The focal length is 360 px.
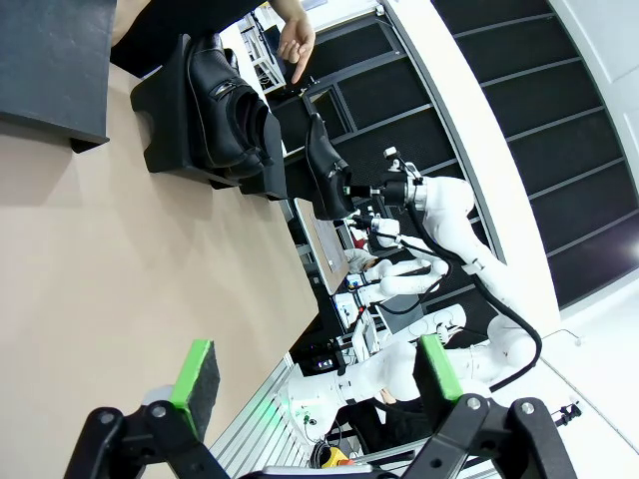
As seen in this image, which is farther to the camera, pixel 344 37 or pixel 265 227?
pixel 344 37

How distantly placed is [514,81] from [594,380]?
152.36 inches

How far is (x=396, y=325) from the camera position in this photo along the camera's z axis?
3.219 meters

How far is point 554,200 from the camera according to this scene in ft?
13.045

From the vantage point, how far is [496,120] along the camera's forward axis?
414.9 centimetres

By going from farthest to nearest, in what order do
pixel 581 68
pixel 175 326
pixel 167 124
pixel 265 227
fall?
pixel 581 68 > pixel 265 227 > pixel 167 124 > pixel 175 326

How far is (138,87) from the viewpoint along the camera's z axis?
0.508 metres

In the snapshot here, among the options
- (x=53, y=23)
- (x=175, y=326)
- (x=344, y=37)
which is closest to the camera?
(x=53, y=23)

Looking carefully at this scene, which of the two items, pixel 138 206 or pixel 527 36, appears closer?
pixel 138 206

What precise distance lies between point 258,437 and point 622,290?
529.3 cm

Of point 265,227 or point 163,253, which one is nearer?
point 163,253

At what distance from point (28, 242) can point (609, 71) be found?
18.002ft

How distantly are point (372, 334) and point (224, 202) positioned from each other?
2.331m

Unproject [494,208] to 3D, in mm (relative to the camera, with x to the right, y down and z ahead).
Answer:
(2215, -468, 4168)

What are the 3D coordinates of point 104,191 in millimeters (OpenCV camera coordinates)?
(-267, -67, 393)

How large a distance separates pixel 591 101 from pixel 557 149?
102.0cm

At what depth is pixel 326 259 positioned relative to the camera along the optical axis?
2.315 metres

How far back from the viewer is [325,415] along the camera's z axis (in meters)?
0.975

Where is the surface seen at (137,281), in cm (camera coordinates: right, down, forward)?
(-22.1, 4.5, 40.2)

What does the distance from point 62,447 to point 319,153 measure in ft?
2.559

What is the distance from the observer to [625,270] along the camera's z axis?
12.201 feet

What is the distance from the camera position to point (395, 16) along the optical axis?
4449 millimetres

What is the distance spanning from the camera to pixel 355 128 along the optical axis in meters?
5.045
